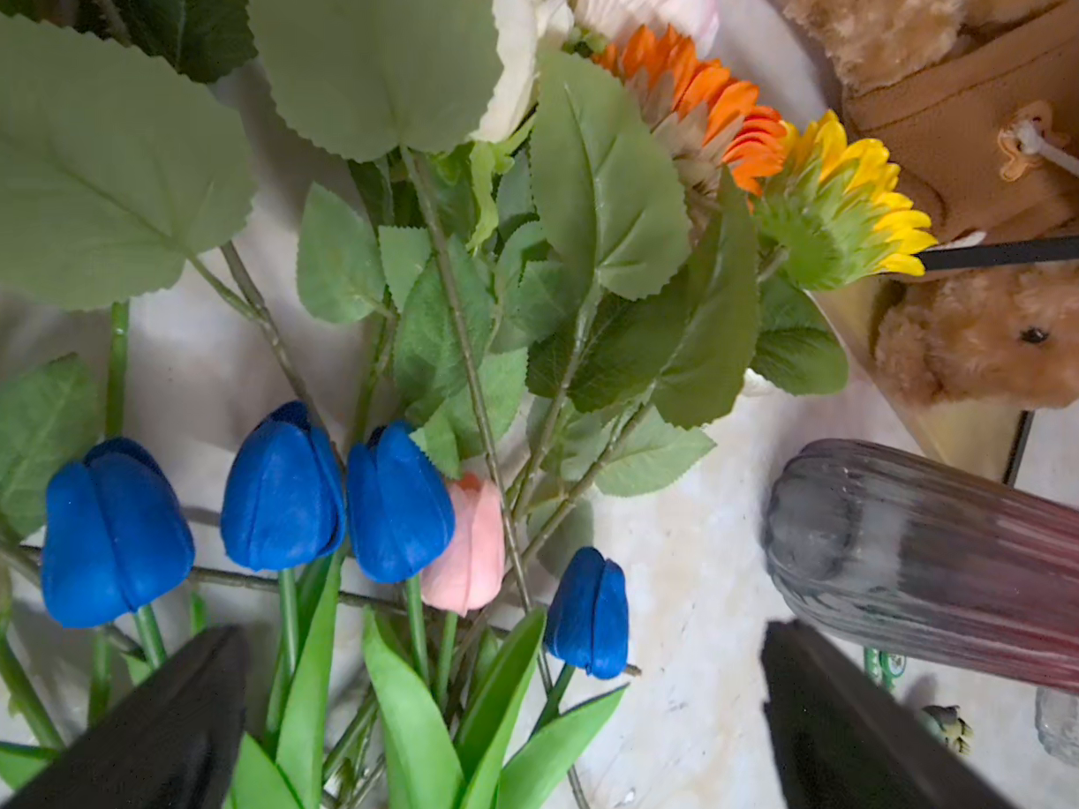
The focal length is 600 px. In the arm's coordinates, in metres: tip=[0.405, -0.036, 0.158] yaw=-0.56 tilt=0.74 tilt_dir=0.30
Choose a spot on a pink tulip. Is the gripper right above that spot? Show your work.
Pink tulip: pixel (461, 581)
Spot straight below the gripper: (338, 519)
Offset right in the picture ~ 0.044 m
Offset up in the picture ~ -0.027 m
Picture right, in the arm's axes = (cos(yaw), sin(yaw)) = (cos(-0.56), sin(-0.56)) = (0.847, -0.531)
Picture up, in the arm's axes = (-sin(yaw), cos(yaw)) = (0.531, 0.847)
Move = offset right * picture right + offset up * picture up = 0.044 * (0.847, -0.531) + (-0.027) * (0.531, 0.847) = (0.023, -0.046) m
Target = tip + move = (0.405, -0.036) + (0.023, -0.046) = (0.428, -0.082) m
Distance to move = sqrt(0.023**2 + (-0.046)**2) = 0.051 m
Lined up (within 0.02 m)? 0.051 >= 0.02, so no
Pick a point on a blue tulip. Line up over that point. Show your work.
Blue tulip: pixel (119, 541)
Spot straight below the gripper: (338, 519)
Offset right in the picture ~ -0.056 m
Offset up in the picture ~ 0.003 m
Picture right, in the arm's axes = (cos(yaw), sin(yaw)) = (cos(-0.56), sin(-0.56)) = (0.847, -0.531)
Picture up, in the arm's axes = (-sin(yaw), cos(yaw)) = (0.531, 0.847)
Move = offset right * picture right + offset up * picture up = -0.056 * (0.847, -0.531) + 0.003 * (0.531, 0.847) = (-0.046, 0.032) m
Target = tip + move = (0.405, -0.036) + (-0.046, 0.032) = (0.359, -0.004) m
Distance to move = sqrt((-0.046)**2 + 0.032**2) = 0.056 m
Lined up before the move (within 0.02 m)? 0.056 >= 0.02, so no
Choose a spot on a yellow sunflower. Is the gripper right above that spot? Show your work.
Yellow sunflower: pixel (832, 210)
Spot straight below the gripper: (338, 519)
Offset right in the picture ~ 0.197 m
Offset up in the picture ~ 0.104 m
Picture right, in the arm's axes = (cos(yaw), sin(yaw)) = (cos(-0.56), sin(-0.56)) = (0.847, -0.531)
Picture up, in the arm's axes = (-sin(yaw), cos(yaw)) = (0.531, 0.847)
Move = offset right * picture right + offset up * picture up = 0.197 * (0.847, -0.531) + 0.104 * (0.531, 0.847) = (0.222, -0.017) m
Target = tip + move = (0.405, -0.036) + (0.222, -0.017) = (0.627, -0.053) m
Distance to move = sqrt(0.222**2 + (-0.017)**2) = 0.223 m
Lined up (within 0.02 m)? 0.223 >= 0.02, so no
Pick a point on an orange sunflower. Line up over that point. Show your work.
Orange sunflower: pixel (702, 111)
Spot straight below the gripper: (338, 519)
Offset right in the picture ~ 0.129 m
Offset up in the picture ~ 0.134 m
Picture right, in the arm's axes = (cos(yaw), sin(yaw)) = (cos(-0.56), sin(-0.56)) = (0.847, -0.531)
Picture up, in the arm's axes = (-sin(yaw), cos(yaw)) = (0.531, 0.847)
Move = offset right * picture right + offset up * picture up = 0.129 * (0.847, -0.531) + 0.134 * (0.531, 0.847) = (0.180, 0.045) m
Target = tip + move = (0.405, -0.036) + (0.180, 0.045) = (0.585, 0.009) m
Distance to move = sqrt(0.180**2 + 0.045**2) = 0.186 m
Lined up before the move (within 0.02 m)? 0.186 >= 0.02, so no
